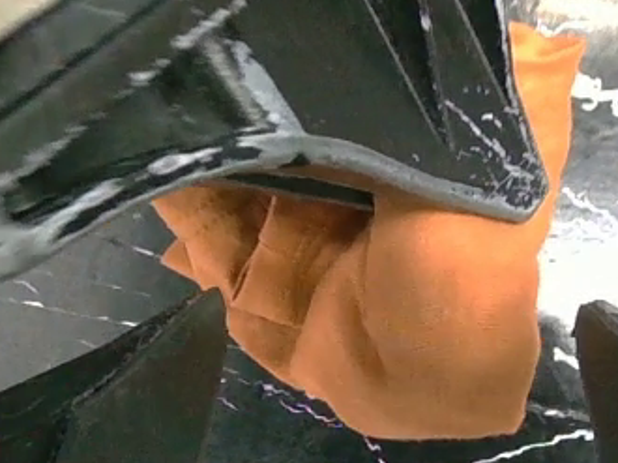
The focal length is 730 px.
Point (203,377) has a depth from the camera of 0.138 meters.
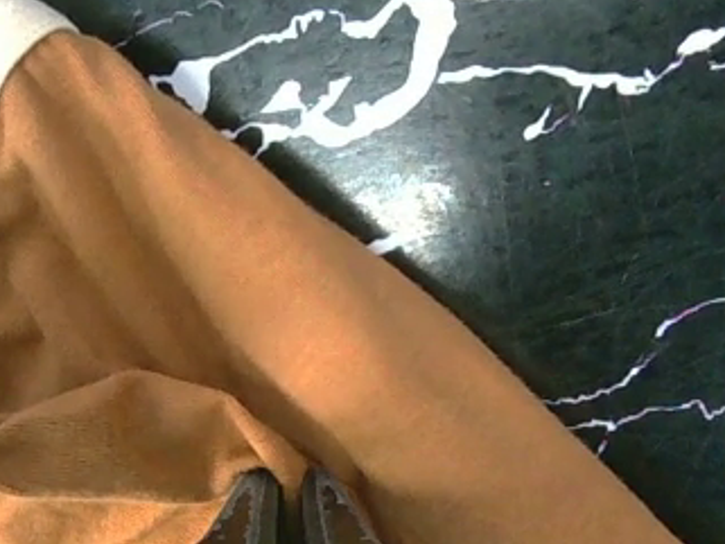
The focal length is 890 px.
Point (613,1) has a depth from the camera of 0.122 meters.
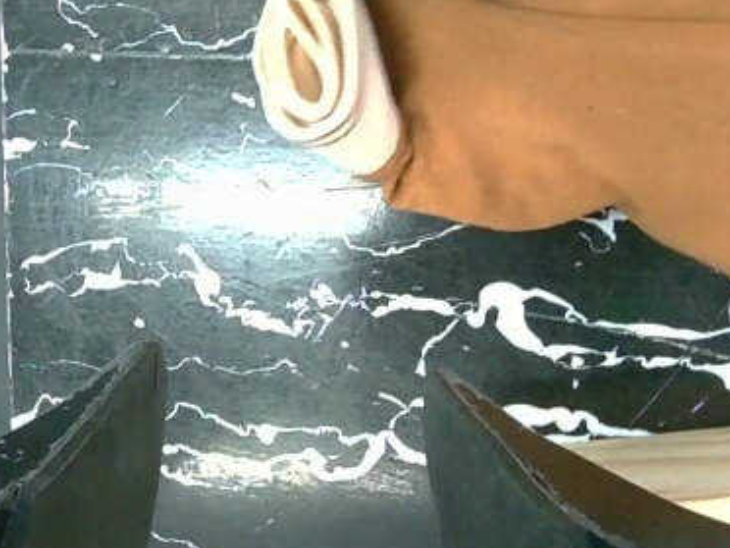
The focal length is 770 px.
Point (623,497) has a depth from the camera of 0.087 meters.
